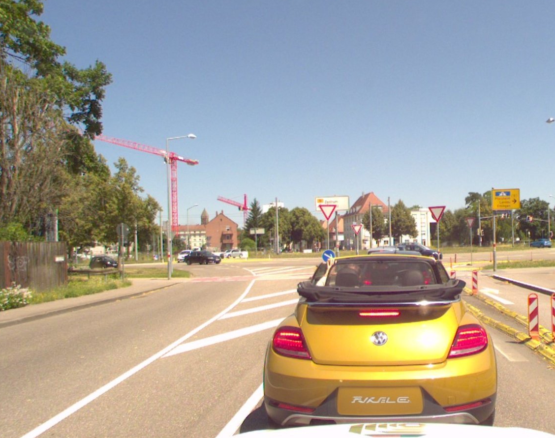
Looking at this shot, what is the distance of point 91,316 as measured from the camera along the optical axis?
13819 mm

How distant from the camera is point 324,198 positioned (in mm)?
25749

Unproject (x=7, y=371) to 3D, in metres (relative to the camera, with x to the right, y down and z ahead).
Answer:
(-3.54, 2.09, 7.40)

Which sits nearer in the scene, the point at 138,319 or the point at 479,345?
the point at 479,345

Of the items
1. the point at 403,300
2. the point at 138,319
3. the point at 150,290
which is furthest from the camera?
the point at 150,290

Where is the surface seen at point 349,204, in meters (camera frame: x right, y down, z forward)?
(4.07, -0.76, 25.61)

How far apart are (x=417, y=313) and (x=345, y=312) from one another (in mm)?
544

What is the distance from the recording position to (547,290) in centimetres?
1300

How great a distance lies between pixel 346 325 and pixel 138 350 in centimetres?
559

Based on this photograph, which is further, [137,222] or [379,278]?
[137,222]

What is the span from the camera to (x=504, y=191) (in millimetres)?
23600

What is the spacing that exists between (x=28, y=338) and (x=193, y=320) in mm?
3033

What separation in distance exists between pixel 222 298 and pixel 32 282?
6.81 m

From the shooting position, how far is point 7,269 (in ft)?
57.5

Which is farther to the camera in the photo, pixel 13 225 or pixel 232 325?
pixel 13 225

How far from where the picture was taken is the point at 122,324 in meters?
11.7

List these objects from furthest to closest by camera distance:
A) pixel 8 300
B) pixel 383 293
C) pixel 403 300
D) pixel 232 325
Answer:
pixel 8 300, pixel 232 325, pixel 383 293, pixel 403 300

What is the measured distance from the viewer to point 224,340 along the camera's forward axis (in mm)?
8353

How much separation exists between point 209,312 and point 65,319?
3654 millimetres

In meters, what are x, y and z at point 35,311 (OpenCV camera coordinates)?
(-6.45, 2.59, 15.02)

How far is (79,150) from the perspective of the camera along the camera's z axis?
2634cm

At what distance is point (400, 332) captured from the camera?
327cm

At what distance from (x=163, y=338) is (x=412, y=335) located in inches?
271
